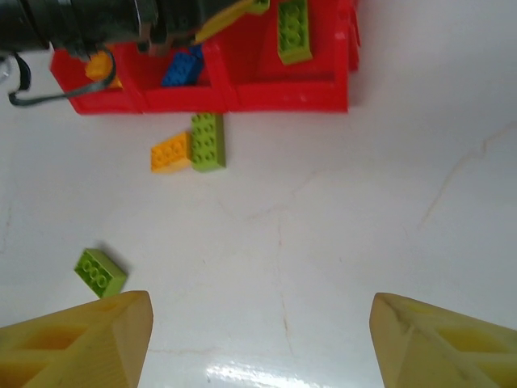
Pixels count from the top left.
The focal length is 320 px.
Q: In the picture, would the green brick at (99,272) be moved right or left to get to the green lego at (293,14)?
A: right
Q: Toward which side of the frame must the orange lego at (171,155) be moved to get to the green lego at (293,14)? Say left or right.
A: right
Q: which vertical way in the frame should the gripper move to line up with the green lego at (293,14)?
A: up
Q: Picture-wise, does getting the green brick at (99,272) to the green lego at (293,14) require moving it down or up?
A: up
Q: If the robot picked up the orange lego at (171,155), which way would it have to carry it in the image to reach the green brick at (99,272), down or up?
A: down
